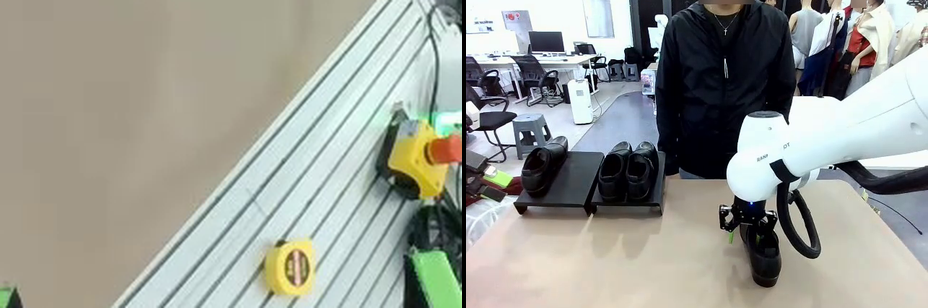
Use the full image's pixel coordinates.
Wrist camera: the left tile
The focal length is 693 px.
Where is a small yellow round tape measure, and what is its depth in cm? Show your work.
Location: (291, 269)
Edge pixels: (288, 240), (288, 297)
Apparent size = 297 - 240 = 57 px
Real size ≈ 6.0 cm
Distance = focal length × real size / apparent size = 693 × 6.0 / 57 = 72.9 cm
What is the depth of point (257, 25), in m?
0.577
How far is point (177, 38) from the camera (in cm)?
51.7
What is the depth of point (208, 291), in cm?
66.1
